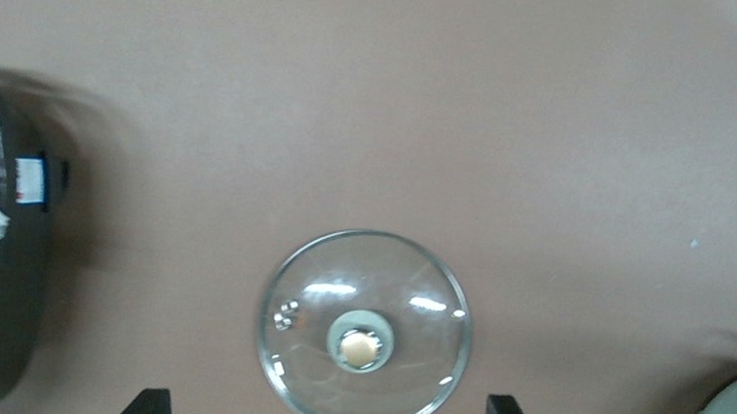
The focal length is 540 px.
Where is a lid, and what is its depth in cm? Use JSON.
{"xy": [363, 342], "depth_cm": 55.7}
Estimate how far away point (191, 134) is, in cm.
60.7
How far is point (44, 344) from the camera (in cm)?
63.1
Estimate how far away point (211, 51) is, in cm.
59.9
